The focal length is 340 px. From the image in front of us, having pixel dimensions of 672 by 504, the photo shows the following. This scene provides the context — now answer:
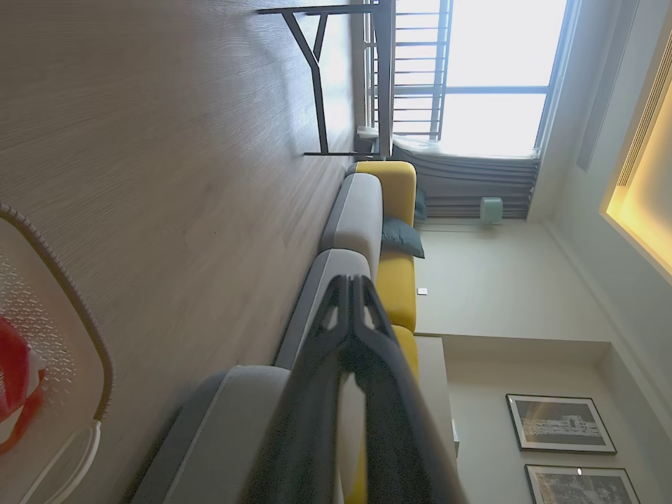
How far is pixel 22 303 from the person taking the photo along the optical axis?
0.40m

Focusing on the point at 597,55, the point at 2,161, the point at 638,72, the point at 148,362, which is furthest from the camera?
the point at 597,55

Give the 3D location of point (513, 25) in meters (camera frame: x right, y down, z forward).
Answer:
(1.594, -2.047, 2.871)

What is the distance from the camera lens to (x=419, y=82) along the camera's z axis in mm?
3327

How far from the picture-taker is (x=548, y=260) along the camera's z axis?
127.81 inches

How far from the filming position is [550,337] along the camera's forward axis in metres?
2.50

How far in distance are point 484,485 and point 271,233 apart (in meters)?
2.04

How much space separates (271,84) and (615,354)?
2955 mm

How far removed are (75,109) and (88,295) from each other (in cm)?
29.4

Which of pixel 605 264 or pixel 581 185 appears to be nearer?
pixel 605 264

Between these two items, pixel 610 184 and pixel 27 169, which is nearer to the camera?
pixel 27 169

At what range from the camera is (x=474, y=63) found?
3116 mm

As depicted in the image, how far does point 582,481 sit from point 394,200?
2.39 metres

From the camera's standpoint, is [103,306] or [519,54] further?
[519,54]

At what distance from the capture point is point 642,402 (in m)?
2.14

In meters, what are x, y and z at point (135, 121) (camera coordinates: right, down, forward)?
(-0.382, -0.249, 0.665)

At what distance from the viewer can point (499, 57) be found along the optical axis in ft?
10.00

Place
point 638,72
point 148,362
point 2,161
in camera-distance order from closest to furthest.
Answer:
1. point 2,161
2. point 148,362
3. point 638,72

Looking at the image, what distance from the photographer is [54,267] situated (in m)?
0.37

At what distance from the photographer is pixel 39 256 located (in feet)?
1.17

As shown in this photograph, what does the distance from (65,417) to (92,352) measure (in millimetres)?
79

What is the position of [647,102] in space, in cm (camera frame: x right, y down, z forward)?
(228.0, -109.6, 224.7)

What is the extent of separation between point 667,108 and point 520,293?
1.75 m
